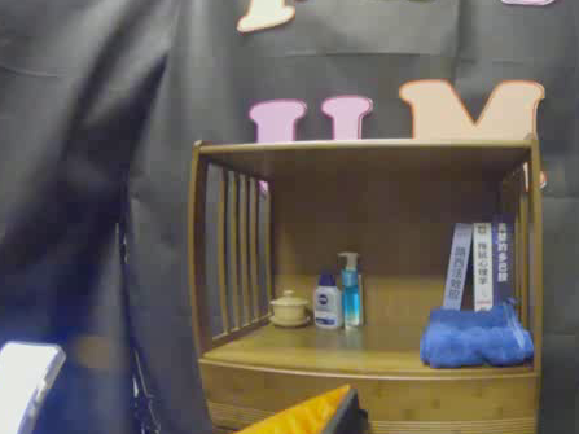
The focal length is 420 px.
The surface at <573, 329> has a depth from the camera of 825 mm.
Between the surface at <293, 359> and the surface at <517, 16>, the one lying at greater depth is the surface at <517, 16>.
The nearer to the camera, of the surface at <152, 134> and the surface at <516, 134>, is the surface at <516, 134>.
Between the surface at <571, 302> and the surface at <123, 104>, the one more in the foreground is the surface at <571, 302>.
The actual distance between the surface at <152, 134> and the surface at <571, 302> is close to 1193 mm.
As the crow flies, the surface at <516, 134> to the surface at <123, 104> is 1017 mm.
The surface at <517, 16> and the surface at <293, 359> are 1091 mm apart.
